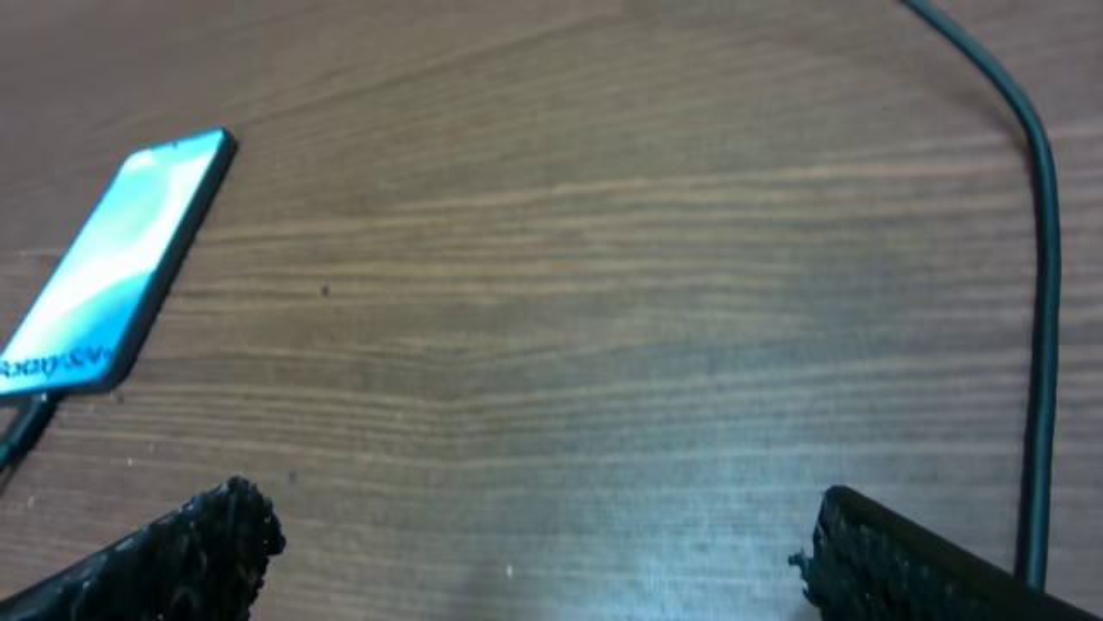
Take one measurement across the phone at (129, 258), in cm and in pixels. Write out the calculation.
True size ≈ 15.8 cm
Opposite edges: (47, 390), (212, 129)
Apparent size = √((212 - 47)² + (390 - 129)²) = 309 px
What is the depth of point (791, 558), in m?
0.132
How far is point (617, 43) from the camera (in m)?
0.266
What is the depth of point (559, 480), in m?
0.159
